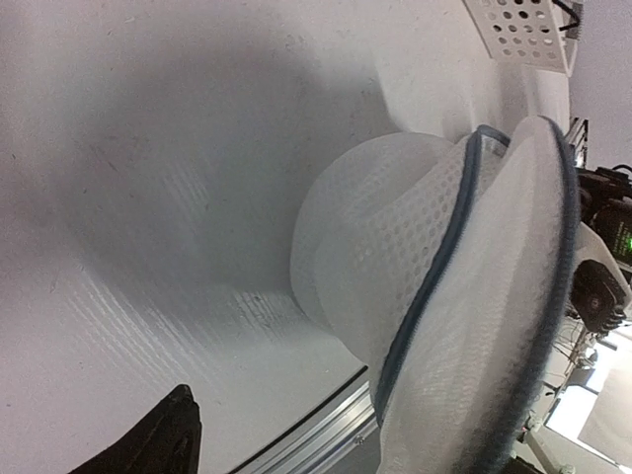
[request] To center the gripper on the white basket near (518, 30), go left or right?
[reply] right
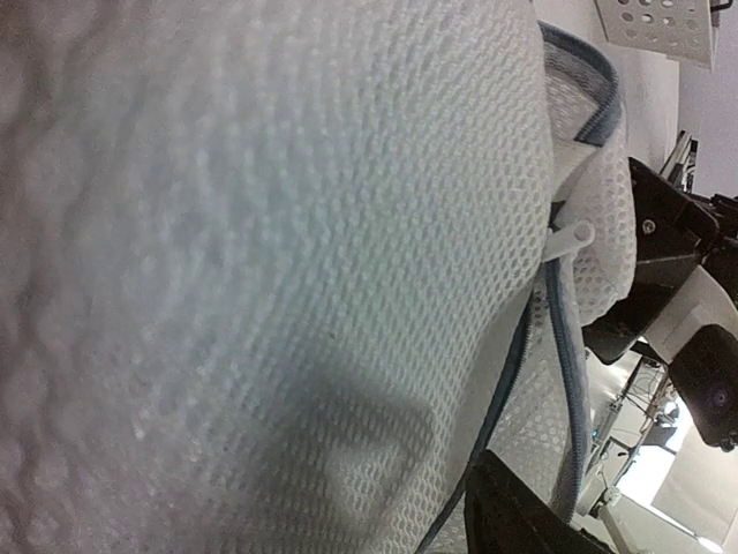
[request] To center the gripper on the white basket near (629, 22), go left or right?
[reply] right
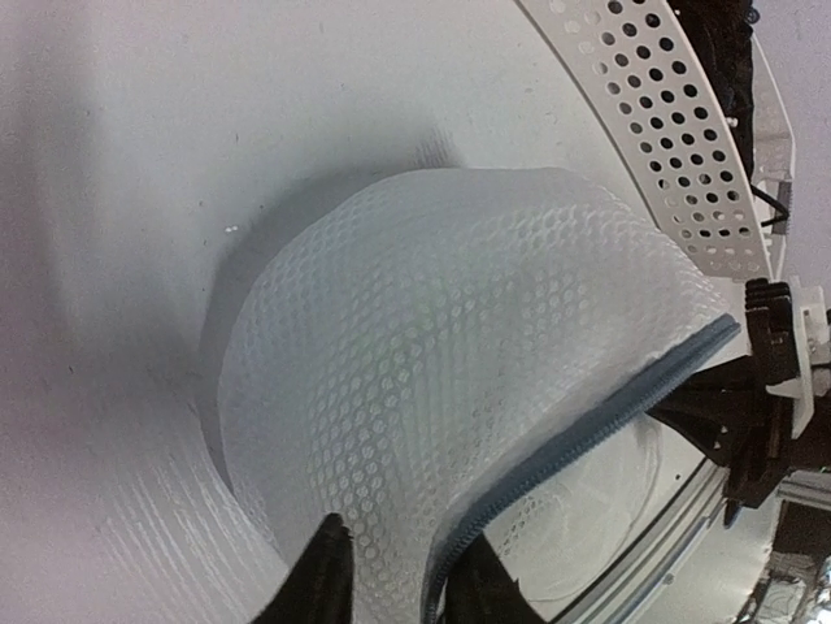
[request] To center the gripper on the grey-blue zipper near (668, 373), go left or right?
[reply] right
